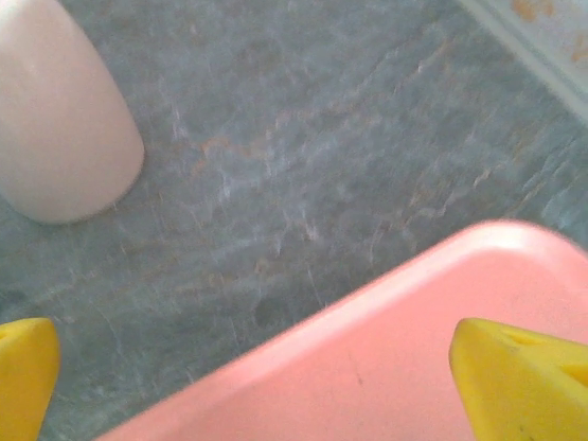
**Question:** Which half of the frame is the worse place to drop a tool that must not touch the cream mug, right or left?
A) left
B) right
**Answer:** A

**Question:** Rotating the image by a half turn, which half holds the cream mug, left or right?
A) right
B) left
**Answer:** A

